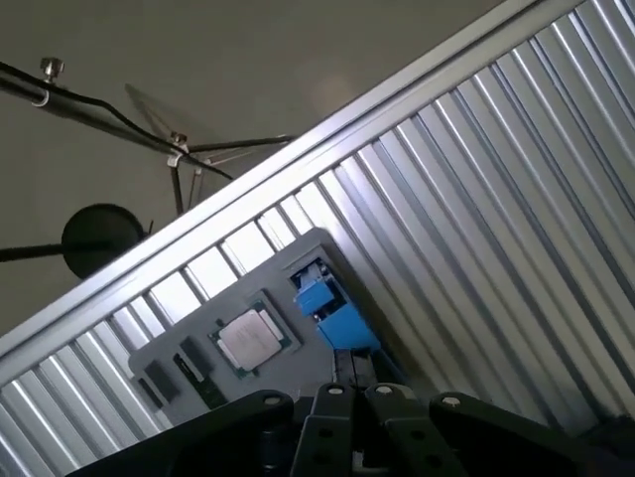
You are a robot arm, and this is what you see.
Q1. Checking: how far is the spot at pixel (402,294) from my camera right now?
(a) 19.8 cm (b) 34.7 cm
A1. (b) 34.7 cm

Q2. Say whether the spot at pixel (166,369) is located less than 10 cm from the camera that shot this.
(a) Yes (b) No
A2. (b) No

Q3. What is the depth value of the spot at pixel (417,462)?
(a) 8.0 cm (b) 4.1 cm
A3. (a) 8.0 cm

